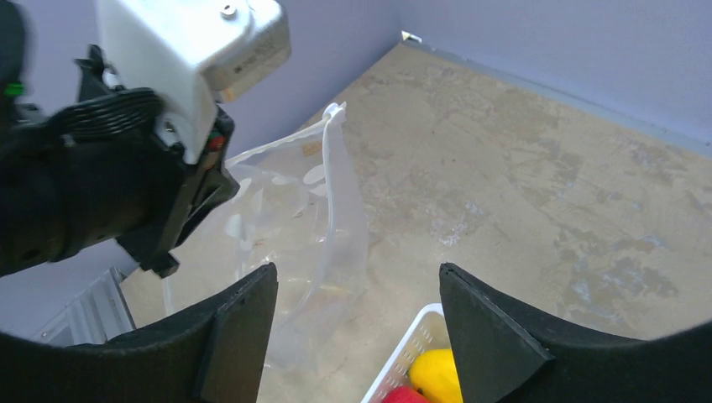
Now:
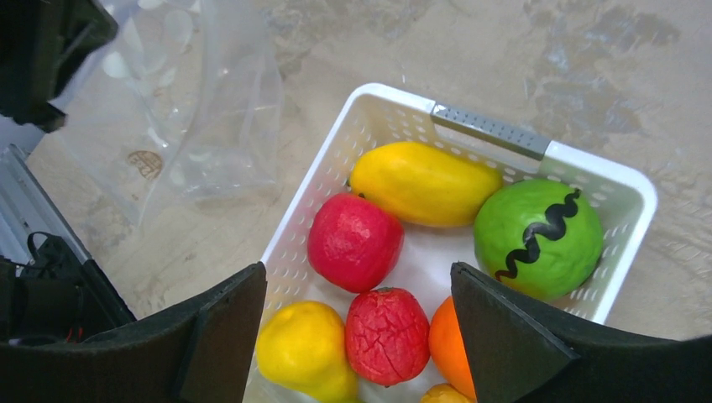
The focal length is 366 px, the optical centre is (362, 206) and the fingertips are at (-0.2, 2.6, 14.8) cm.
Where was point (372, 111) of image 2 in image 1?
[434, 319]
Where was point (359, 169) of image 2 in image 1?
[420, 367]
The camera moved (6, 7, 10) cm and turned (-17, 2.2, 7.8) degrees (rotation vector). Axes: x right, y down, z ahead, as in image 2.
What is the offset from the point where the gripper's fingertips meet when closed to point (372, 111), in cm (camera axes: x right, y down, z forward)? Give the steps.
Same point in image 1: (434, 319)
Lens distortion: small
Corrected for the turn = (434, 319) rotated by (17, -2.2, -7.8) degrees = (424, 198)
Parallax in y = 198 − 111 = 87 px
Pixels from centre = 198 − 206 = -8 px
Depth = (focal length × move down − pixels from centre × move ahead) ÷ parallax = (366 × 7 − (-8) × 10) ÷ 87 = (2562 − (-80)) ÷ 87 = 2642 ÷ 87 = 30.4 cm
Right of the camera = (x − centre x) × depth ÷ focal length = (372 − 362) × 30.4 ÷ 366 = 0.8 cm
Down from the camera = (y − centre y) × depth ÷ focal length = (111 − 206) × 30.4 ÷ 366 = -7.9 cm
Offset = (right, down, depth) − fingertips = (0.8, -7.9, 30.4) − (-0.2, 2.6, 14.8) = (1.0, -10.5, 15.6) cm
Would the fingertips close on that exact spot? no
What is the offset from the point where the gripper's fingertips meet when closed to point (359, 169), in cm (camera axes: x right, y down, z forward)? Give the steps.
Same point in image 1: (420, 367)
Lens distortion: small
Corrected for the turn = (420, 367) rotated by (17, -2.2, -7.8) degrees = (414, 242)
Parallax in y = 242 − 169 = 73 px
Pixels from centre = 242 − 206 = 36 px
Depth = (focal length × move down − pixels from centre × move ahead) ÷ parallax = (366 × 7 − 36 × 10) ÷ 73 = (2562 − 360) ÷ 73 = 2202 ÷ 73 = 30.2 cm
Right of the camera = (x − centre x) × depth ÷ focal length = (359 − 362) × 30.2 ÷ 366 = -0.2 cm
Down from the camera = (y − centre y) × depth ÷ focal length = (169 − 206) × 30.2 ÷ 366 = -3.1 cm
Offset = (right, down, depth) − fingertips = (-0.2, -3.1, 30.2) − (-0.2, 2.6, 14.8) = (0.0, -5.7, 15.4) cm
Would the fingertips close on that exact spot? no
